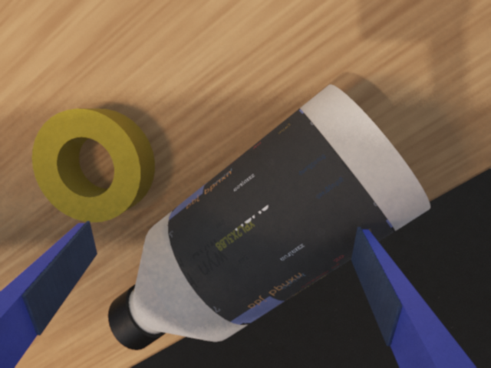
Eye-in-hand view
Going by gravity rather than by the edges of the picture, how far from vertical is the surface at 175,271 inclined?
64 degrees

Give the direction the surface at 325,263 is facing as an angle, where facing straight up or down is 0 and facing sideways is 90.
36 degrees

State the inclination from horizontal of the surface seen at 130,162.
0 degrees

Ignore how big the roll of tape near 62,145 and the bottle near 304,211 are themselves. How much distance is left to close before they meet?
0.019 meters

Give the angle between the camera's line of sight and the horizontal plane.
75 degrees

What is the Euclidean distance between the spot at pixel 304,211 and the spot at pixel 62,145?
0.131 meters

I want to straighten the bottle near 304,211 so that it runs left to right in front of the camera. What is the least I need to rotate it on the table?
39 degrees

